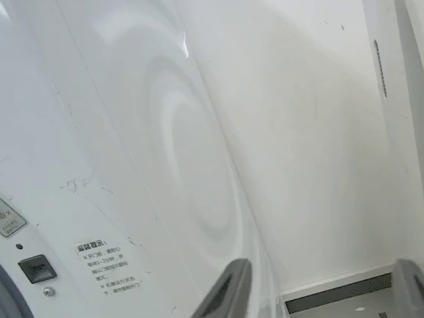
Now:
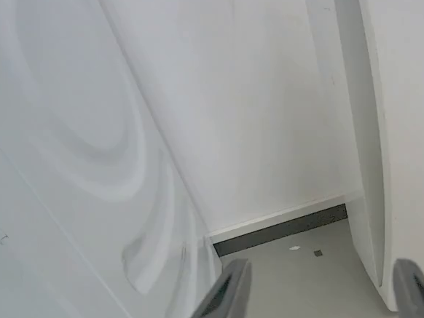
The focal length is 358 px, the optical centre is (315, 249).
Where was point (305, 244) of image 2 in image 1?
[370, 305]
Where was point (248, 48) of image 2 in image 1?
[327, 136]
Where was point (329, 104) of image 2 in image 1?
[401, 186]
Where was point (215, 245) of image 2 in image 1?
[287, 303]
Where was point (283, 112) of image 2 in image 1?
[355, 187]
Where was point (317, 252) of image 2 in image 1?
[382, 315]
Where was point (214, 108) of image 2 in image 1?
[295, 184]
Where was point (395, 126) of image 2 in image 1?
out of view
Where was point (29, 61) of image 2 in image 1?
[181, 168]
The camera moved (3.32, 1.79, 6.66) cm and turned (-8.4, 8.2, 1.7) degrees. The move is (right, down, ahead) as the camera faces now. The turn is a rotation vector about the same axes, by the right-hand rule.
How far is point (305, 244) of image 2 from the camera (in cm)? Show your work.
In image 1: (370, 305)
Lens distortion: small
Corrected for the turn = (370, 305) rotated by (8.4, -8.2, -1.7) degrees = (319, 251)
Disparity in x = 319 − 305 = 14 px
Pixels from centre = 319 − 315 = 4 px
Depth = (focal length × move right − pixels from centre × move ahead) / disparity = (358 × 3.32 − 4 × 6.66) / 14 = (1188.56 − 26.64) / 14 = 1161.92 / 14 = 83.0 cm
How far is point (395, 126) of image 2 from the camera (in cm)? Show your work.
In image 1: out of view, so can't triangulate
Depth ≈ 39.6 cm
